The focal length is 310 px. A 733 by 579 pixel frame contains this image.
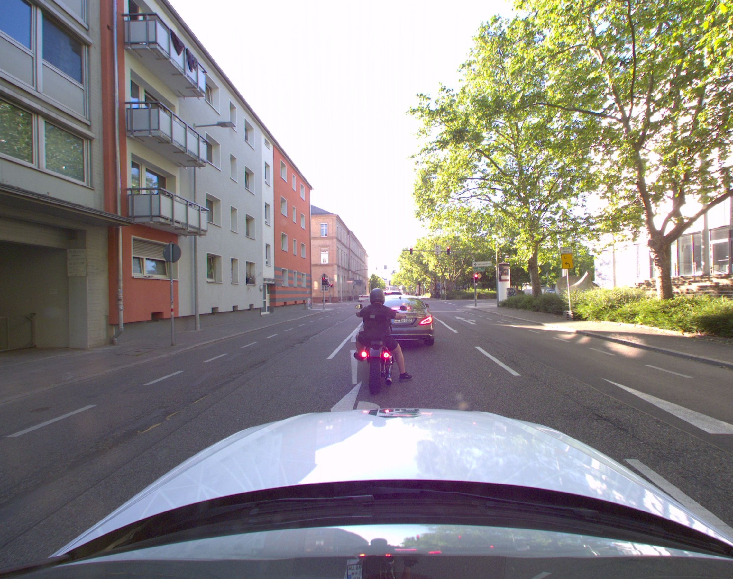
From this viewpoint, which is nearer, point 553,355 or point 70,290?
point 553,355

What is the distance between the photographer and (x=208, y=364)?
24.7ft

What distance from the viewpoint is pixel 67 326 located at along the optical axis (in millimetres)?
9771

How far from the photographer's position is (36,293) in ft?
32.4

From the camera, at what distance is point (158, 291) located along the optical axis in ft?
39.1

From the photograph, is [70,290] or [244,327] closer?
[70,290]

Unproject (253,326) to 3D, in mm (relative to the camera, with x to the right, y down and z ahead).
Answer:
(-5294, 1754, 15292)

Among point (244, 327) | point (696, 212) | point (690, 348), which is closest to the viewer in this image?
point (690, 348)

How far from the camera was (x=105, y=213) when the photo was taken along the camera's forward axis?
9024 millimetres

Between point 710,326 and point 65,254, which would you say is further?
point 65,254

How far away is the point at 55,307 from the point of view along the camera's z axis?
9.77 m

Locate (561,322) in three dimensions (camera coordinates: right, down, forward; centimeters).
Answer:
(872, 146, 1322)

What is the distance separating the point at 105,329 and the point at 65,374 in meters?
3.48

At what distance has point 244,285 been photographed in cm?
1829

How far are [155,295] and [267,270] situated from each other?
32.9 ft

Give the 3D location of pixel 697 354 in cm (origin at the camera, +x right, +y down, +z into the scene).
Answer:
(759, 146, 656)

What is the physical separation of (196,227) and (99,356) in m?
5.43

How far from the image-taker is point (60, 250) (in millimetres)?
9798

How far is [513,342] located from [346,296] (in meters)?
49.6

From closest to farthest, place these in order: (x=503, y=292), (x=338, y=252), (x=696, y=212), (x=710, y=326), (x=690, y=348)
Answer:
(x=690, y=348) → (x=710, y=326) → (x=696, y=212) → (x=503, y=292) → (x=338, y=252)

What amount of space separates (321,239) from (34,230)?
4113 centimetres

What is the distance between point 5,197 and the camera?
7.03m

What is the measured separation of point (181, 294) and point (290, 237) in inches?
550
